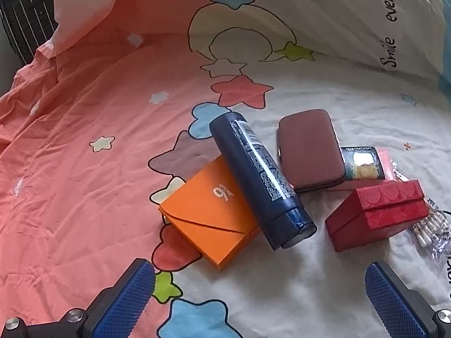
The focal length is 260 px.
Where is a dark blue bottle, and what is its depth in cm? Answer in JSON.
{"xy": [280, 212], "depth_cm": 18.9}
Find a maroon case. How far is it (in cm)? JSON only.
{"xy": [310, 152], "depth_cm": 25.7}
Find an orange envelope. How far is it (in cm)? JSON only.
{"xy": [210, 211], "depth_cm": 21.9}
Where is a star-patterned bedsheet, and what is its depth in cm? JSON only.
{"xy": [191, 13], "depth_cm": 34.1}
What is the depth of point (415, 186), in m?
0.19
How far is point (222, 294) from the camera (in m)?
0.20
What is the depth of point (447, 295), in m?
0.20
